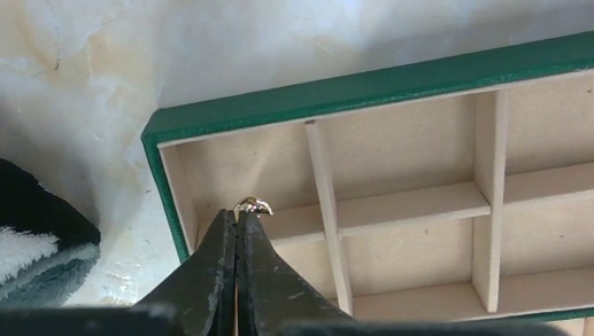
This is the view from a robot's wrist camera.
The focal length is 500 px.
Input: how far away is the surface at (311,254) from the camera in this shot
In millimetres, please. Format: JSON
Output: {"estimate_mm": 182}
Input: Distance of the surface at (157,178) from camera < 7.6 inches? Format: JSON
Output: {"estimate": true}
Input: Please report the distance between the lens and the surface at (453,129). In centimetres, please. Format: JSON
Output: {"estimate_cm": 16.5}
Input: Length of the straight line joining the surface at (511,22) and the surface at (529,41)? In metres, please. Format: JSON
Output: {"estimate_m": 0.009}
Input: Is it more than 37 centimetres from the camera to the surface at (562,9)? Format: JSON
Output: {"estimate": false}
